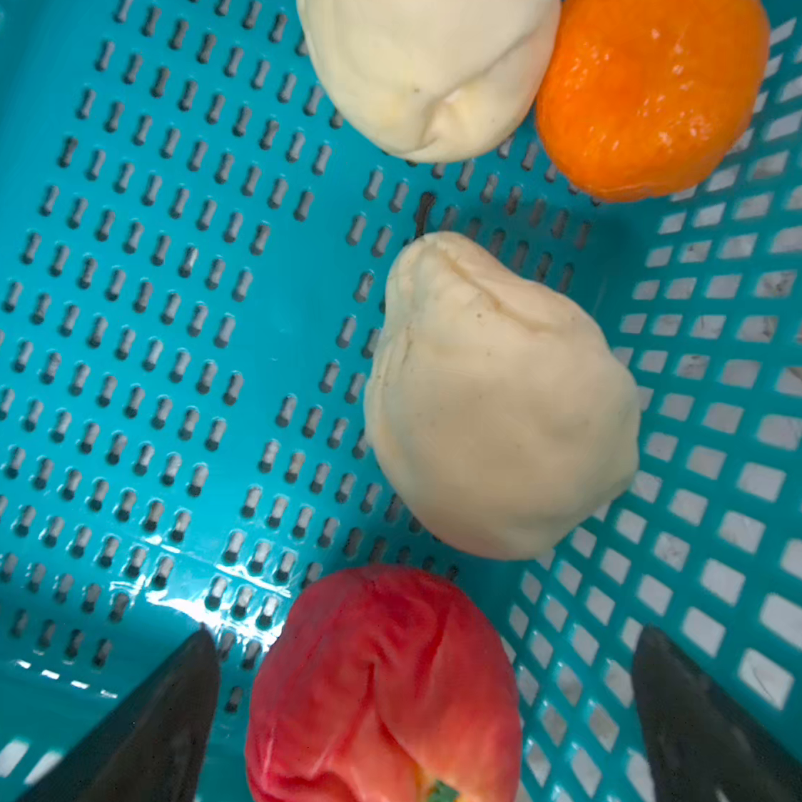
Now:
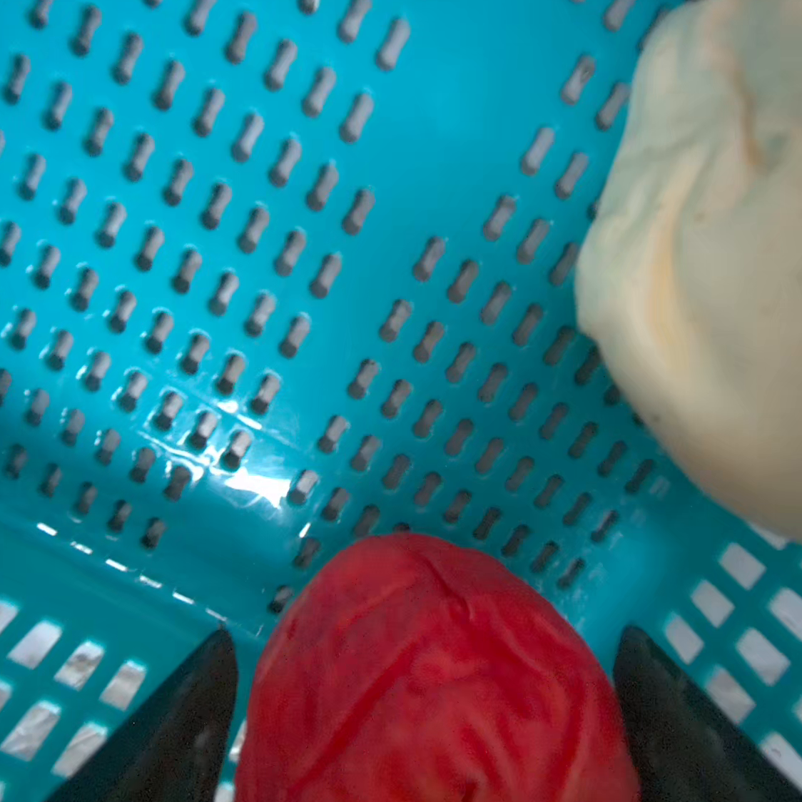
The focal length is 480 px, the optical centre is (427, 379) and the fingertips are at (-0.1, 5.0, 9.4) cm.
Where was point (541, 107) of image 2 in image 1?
[344, 306]
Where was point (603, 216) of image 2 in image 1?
[372, 375]
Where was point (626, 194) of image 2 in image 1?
[374, 364]
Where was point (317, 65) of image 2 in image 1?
[195, 304]
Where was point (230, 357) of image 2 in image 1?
[152, 503]
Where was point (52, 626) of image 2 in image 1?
[21, 743]
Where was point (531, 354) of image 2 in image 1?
[369, 462]
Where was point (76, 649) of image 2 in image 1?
[41, 757]
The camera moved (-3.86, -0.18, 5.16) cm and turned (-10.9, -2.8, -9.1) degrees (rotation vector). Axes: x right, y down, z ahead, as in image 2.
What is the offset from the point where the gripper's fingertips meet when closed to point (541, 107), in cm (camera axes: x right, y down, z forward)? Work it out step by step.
Match in image 1: (344, 306)
Lens distortion: small
With the camera's turn undone = (344, 306) rotated by (10.9, 2.8, 9.1) degrees = (385, 199)
Parallax in x = 385 - 541 = -156 px
Pixels from centre = 385 - 427 = -42 px
Depth = (focal length * move right - pixels from centre * move ahead) / parallax = (480 * (-3.86) - (-42) * 5.16) / (-156) = (-1852.8 - (-216.72)) / (-156) = -1636.08 / (-156) = 10.5 cm
Right of the camera ~ 2.5 cm
Down from the camera ~ -5.6 cm
Offset = (right, down, depth) - fingertips = (2.5, -5.6, 10.5) - (-0.1, 5.0, 9.4) = (2.6, -10.6, 1.1) cm
Between the fingers? no
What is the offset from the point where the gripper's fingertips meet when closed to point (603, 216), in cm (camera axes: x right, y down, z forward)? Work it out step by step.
Match in image 1: (372, 375)
Lens distortion: small
With the camera's turn undone = (372, 375) rotated by (10.9, 2.8, 9.1) degrees = (403, 276)
Parallax in x = 403 - 603 = -200 px
Pixels from centre = 403 - 427 = -24 px
Depth = (focal length * move right - pixels from centre * move ahead) / parallax = (480 * (-3.86) - (-24) * 5.16) / (-200) = (-1852.8 - (-123.84)) / (-200) = -1728.96 / (-200) = 8.6 cm
Right of the camera = (x - centre x) * depth / focal length = (603 - 427) * 8.6 / 480 = 3.2 cm
Down from the camera = (y - centre y) * depth / focal length = (216 - 379) * 8.6 / 480 = -2.9 cm
Offset = (right, down, depth) - fingertips = (3.2, -2.9, 8.6) - (-0.1, 5.0, 9.4) = (3.3, -7.9, -0.8) cm
Between the fingers? no
